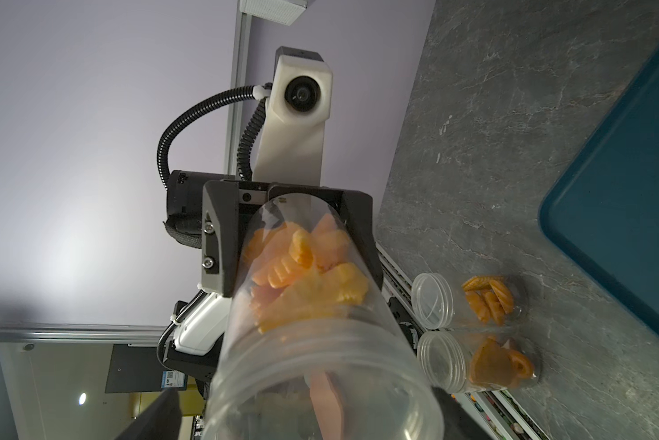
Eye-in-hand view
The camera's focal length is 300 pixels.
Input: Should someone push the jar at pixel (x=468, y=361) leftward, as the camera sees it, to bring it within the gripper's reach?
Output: Yes
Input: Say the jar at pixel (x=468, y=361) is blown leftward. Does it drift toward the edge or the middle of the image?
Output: The middle
